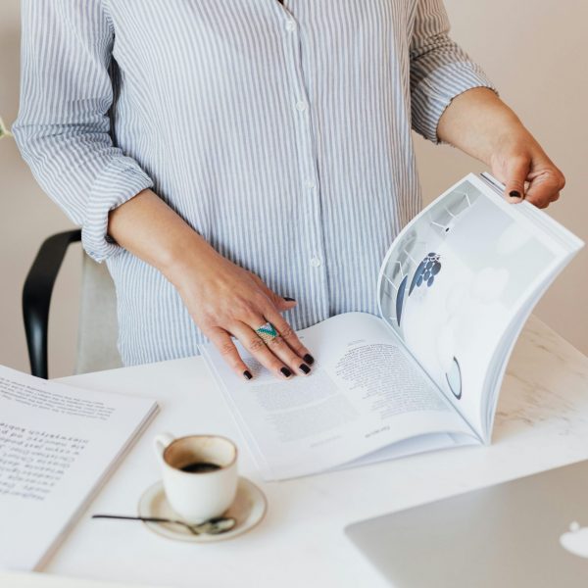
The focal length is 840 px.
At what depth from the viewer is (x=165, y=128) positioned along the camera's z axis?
1.25 m

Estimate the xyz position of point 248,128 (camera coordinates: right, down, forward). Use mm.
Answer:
(-66, -239, 1220)

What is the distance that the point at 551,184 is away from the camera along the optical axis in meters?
1.13

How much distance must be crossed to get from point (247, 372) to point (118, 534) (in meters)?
0.32

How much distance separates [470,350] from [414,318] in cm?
15

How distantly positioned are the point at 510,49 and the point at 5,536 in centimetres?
181

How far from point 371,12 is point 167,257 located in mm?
468

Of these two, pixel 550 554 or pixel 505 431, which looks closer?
pixel 550 554

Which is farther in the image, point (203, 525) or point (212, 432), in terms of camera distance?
point (212, 432)

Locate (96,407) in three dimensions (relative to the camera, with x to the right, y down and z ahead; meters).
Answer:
(-0.24, 0.14, 1.04)

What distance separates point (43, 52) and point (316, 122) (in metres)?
0.41

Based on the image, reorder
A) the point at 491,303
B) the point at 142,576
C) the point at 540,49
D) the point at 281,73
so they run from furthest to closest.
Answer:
the point at 540,49, the point at 281,73, the point at 491,303, the point at 142,576

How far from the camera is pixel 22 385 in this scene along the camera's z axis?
42.1 inches

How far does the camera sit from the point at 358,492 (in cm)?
91

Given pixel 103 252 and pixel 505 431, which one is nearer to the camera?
pixel 505 431

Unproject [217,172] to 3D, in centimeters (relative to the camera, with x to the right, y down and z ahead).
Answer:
(-11, -18, 124)

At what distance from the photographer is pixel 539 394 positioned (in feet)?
3.64

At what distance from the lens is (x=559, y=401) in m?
1.09

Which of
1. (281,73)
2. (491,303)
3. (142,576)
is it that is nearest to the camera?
(142,576)

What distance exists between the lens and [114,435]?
0.99 meters

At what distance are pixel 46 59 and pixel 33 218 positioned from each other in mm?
676

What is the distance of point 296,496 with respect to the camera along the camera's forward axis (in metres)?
0.90

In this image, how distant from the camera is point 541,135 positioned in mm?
2312
